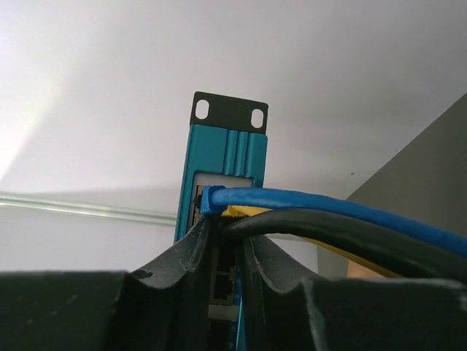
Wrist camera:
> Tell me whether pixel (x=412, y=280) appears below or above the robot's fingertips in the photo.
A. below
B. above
A. below
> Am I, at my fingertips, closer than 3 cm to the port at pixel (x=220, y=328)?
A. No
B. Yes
A. No
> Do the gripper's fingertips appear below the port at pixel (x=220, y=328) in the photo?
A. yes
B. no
B. no
